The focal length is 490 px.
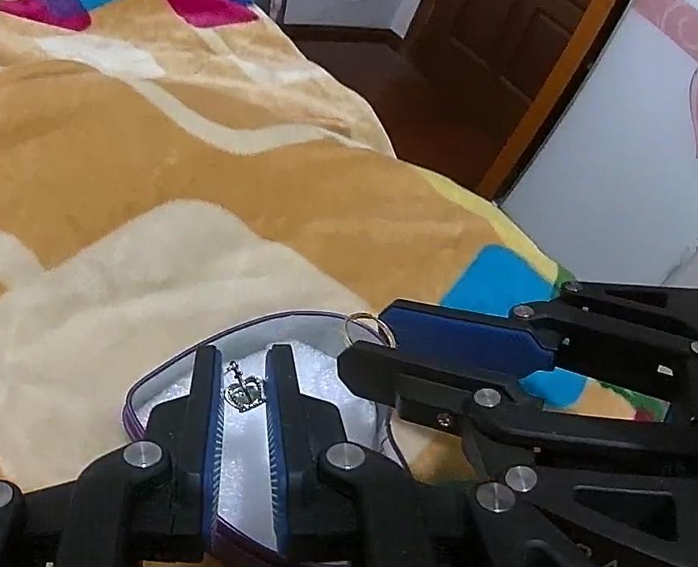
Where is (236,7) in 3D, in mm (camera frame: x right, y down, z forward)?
(-134, -359, 549)

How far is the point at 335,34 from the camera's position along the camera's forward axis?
72.98 inches

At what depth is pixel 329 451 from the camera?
8.2cm

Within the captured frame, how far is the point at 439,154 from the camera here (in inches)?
63.84

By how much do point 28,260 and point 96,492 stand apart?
0.148 meters

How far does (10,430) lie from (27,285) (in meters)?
0.064

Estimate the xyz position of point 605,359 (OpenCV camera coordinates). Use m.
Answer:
(0.082, 0.025, 0.137)

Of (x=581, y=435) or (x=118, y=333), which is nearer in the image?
(x=581, y=435)

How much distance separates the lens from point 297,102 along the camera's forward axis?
0.489 metres

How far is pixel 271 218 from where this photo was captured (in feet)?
0.811

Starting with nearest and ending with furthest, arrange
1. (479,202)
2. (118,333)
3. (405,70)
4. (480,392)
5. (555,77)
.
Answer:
(480,392)
(118,333)
(479,202)
(555,77)
(405,70)

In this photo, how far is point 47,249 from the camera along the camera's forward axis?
177mm

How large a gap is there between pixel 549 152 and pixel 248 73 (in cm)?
90.9

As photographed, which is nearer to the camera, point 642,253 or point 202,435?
point 202,435

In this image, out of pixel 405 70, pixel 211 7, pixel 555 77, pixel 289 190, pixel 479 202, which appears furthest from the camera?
pixel 405 70

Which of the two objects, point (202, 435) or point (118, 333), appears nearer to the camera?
point (202, 435)

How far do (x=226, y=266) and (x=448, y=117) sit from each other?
180.5 centimetres

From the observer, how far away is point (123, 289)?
0.190m

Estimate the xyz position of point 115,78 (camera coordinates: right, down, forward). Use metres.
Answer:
(-0.135, -0.122, 0.245)

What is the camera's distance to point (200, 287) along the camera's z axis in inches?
8.17

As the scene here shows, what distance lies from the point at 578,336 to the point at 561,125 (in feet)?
3.718

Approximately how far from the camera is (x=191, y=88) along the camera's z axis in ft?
0.936

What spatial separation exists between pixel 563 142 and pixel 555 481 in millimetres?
1195
